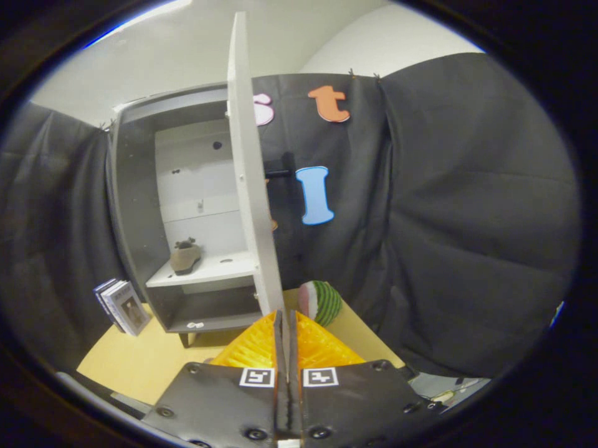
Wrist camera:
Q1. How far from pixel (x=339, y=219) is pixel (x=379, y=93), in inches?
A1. 34.1

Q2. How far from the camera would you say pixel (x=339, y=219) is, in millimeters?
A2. 1009

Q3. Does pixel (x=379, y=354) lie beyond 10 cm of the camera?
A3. Yes.

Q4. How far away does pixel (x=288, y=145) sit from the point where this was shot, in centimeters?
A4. 92.9

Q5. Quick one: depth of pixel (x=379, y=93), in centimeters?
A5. 83.9

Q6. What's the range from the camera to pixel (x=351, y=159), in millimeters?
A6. 958

